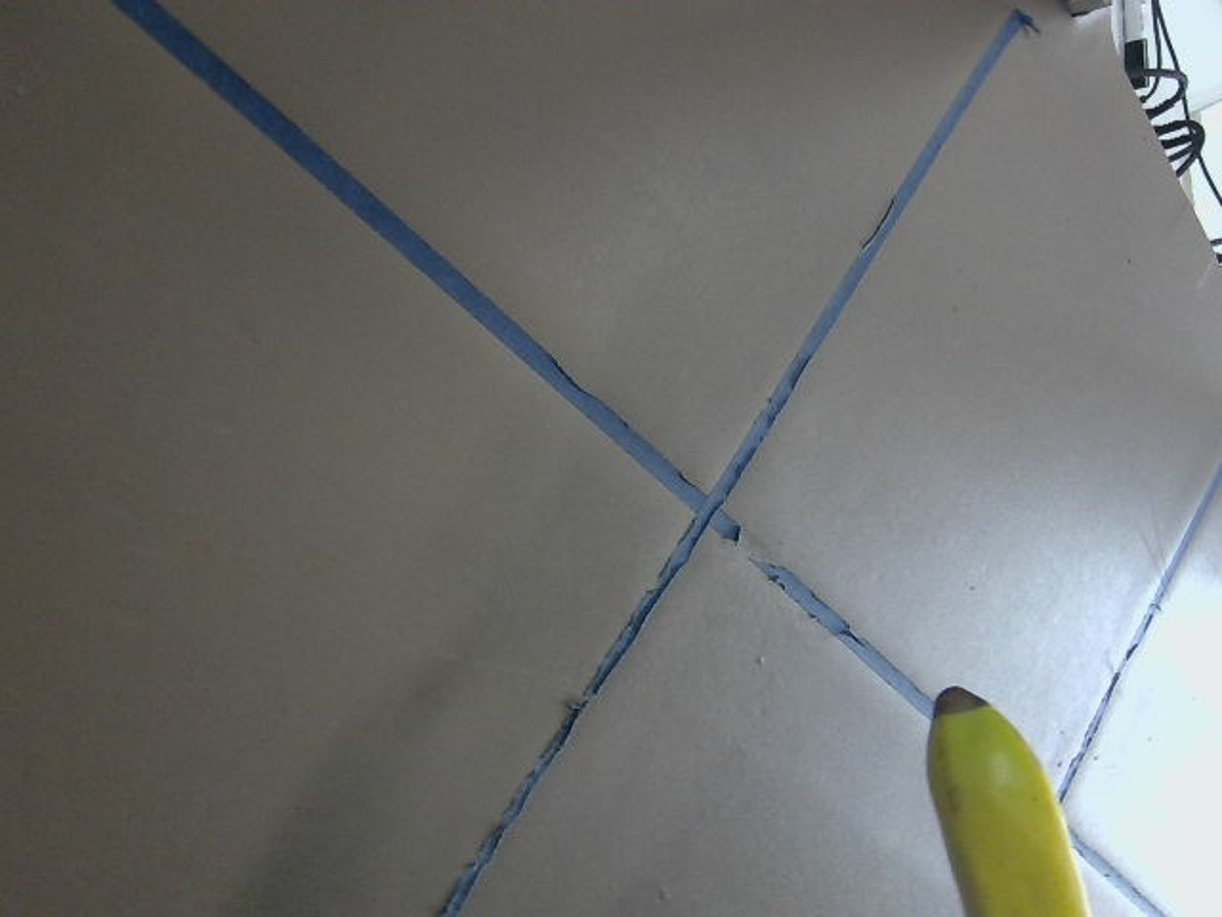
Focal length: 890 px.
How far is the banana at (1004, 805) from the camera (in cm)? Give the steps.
Physical size ≈ 3.1 cm
Edges: (939, 824), (1053, 792)
Apparent size = √((1053 - 939)² + (824 - 792)²) = 118 px
Depth = focal length × physical size / apparent size = 890 × 3.1 / 118 = 23.4 cm
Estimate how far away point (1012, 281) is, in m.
0.528
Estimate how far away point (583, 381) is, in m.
0.385
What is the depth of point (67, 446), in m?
0.289
